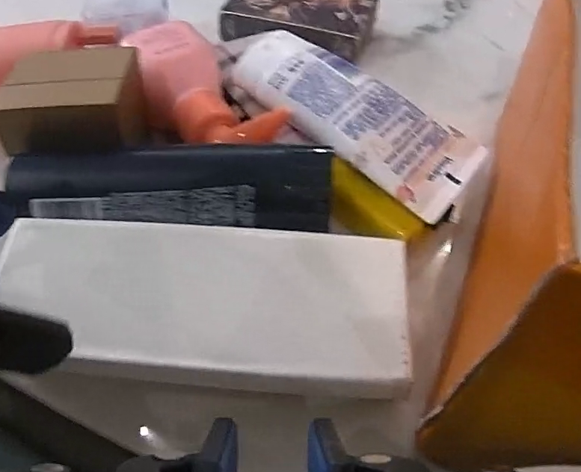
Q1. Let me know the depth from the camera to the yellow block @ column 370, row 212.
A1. 22.6 cm

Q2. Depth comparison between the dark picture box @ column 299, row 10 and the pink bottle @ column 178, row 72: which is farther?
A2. the dark picture box

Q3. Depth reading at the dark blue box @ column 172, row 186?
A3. 20.8 cm

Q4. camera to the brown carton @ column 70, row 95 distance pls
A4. 21.0 cm

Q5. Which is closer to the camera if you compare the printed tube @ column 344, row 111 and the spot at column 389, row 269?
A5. the spot at column 389, row 269

